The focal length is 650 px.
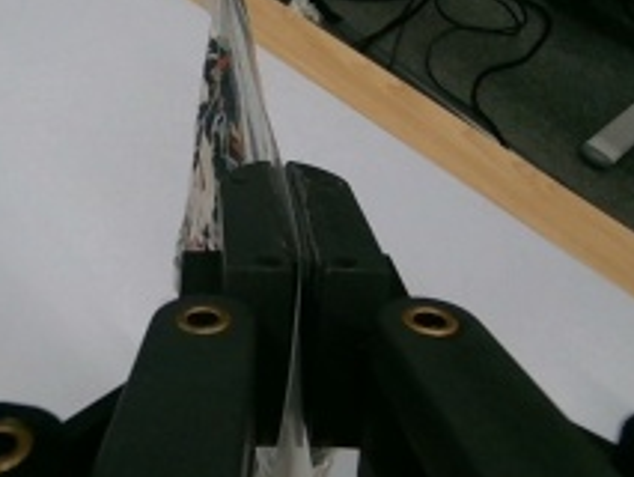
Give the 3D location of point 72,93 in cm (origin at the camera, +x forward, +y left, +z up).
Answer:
(47.2, 18.8, 11.1)

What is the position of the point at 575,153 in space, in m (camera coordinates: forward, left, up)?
(1.428, -0.532, 0.180)

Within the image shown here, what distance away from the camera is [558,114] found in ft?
4.877

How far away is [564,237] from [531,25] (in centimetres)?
133.2

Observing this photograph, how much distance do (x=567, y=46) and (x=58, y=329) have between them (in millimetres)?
1557

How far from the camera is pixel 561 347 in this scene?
41.6 cm

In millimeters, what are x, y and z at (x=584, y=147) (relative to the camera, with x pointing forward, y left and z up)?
(1414, -544, 190)

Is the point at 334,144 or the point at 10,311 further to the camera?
the point at 334,144

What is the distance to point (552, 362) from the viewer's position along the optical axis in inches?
16.14

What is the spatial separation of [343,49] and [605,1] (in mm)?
1457

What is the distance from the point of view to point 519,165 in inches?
20.59

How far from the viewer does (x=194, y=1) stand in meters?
0.582

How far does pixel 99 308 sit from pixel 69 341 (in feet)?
0.086

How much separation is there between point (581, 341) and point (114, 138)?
0.334m

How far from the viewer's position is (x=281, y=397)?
0.277 ft

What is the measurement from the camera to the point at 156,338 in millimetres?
69

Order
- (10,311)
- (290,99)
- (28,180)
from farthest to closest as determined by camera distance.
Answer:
(290,99), (28,180), (10,311)

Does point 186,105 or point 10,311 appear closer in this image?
point 10,311

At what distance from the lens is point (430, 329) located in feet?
0.244

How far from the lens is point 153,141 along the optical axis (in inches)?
18.04

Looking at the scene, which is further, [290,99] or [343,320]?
[290,99]

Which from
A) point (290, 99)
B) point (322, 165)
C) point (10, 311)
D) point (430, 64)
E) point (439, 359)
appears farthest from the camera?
point (430, 64)
